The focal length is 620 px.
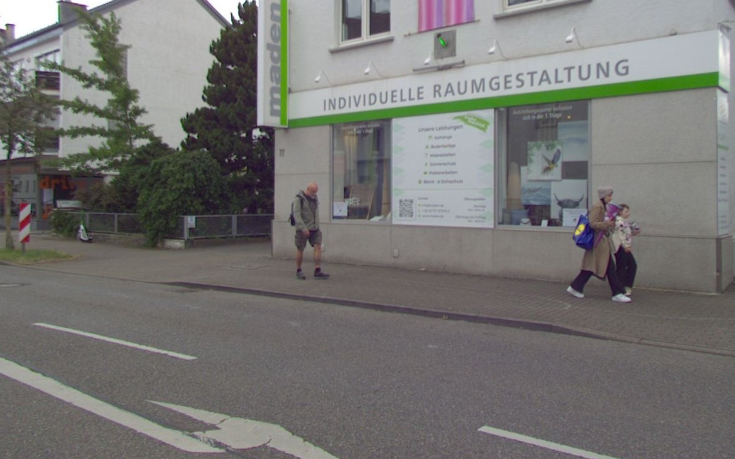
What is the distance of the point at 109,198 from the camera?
77.3 ft

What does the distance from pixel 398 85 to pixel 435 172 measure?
1.97m

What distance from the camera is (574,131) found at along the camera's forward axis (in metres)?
10.9

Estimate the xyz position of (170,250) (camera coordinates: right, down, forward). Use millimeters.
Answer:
(-5705, 599, 18246)

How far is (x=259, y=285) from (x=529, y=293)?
4623 millimetres

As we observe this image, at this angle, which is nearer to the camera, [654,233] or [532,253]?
[654,233]

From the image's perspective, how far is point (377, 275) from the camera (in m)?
11.8

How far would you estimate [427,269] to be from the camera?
1229 centimetres

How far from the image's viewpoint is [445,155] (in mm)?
12016

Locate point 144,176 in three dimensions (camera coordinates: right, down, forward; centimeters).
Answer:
(-688, -159, 1917)

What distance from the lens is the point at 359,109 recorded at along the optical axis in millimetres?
13328

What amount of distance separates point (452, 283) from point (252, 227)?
11853 millimetres

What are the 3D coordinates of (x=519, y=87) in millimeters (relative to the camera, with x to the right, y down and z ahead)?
(2711, -2446, 10921)

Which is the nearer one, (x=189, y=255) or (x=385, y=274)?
(x=385, y=274)

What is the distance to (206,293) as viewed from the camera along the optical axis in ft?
35.9

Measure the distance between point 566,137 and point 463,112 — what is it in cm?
196

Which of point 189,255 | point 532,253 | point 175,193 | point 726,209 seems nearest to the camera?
point 726,209

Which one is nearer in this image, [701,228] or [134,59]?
[701,228]

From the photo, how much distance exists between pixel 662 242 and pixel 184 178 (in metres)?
13.6

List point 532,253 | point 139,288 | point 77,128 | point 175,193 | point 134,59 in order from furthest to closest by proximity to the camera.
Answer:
point 134,59 → point 77,128 → point 175,193 → point 139,288 → point 532,253

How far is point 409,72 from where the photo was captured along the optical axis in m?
12.5

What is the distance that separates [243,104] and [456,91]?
31.7 feet

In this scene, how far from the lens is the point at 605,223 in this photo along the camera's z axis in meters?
8.68
